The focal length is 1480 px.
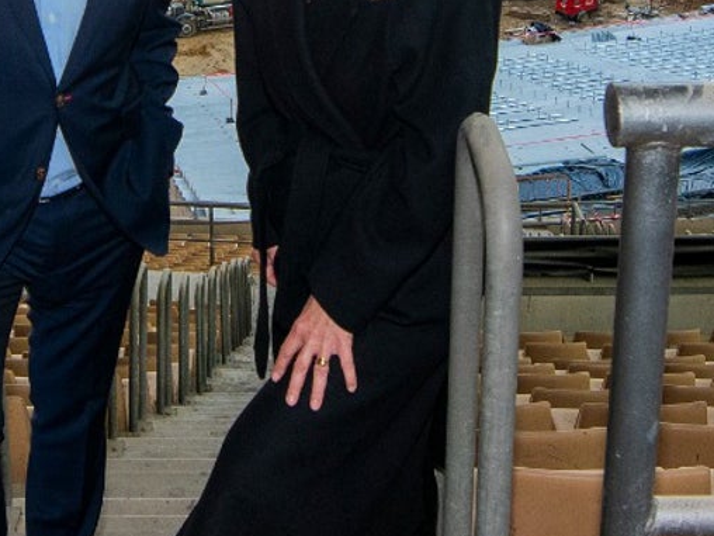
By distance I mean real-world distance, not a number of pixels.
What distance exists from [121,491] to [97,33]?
2.53 meters

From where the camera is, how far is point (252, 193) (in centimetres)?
277

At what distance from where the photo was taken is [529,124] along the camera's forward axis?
1773cm

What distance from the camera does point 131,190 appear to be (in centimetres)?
288

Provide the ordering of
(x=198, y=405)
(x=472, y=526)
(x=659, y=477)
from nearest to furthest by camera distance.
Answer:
(x=472, y=526)
(x=659, y=477)
(x=198, y=405)

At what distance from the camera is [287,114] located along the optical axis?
2.72 m

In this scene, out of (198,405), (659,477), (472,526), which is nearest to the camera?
(472,526)

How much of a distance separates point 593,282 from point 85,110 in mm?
5790

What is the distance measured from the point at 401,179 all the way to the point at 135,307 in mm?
3645

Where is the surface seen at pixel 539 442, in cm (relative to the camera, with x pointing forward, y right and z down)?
(346, 42, 40)

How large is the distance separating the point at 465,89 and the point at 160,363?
4514mm

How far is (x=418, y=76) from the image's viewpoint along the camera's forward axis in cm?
240

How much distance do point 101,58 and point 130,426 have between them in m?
3.60

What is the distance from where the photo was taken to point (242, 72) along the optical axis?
2.79m

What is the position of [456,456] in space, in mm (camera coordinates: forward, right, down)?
(2156, 141, 269)

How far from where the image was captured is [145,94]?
291cm

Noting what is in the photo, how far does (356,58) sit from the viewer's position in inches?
98.5

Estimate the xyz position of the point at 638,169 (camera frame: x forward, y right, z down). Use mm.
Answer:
(1294, 244, -86)

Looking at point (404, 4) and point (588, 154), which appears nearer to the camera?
point (404, 4)

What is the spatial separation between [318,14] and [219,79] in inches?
702

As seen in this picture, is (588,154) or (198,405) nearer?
(198,405)

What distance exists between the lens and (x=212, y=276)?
880 cm
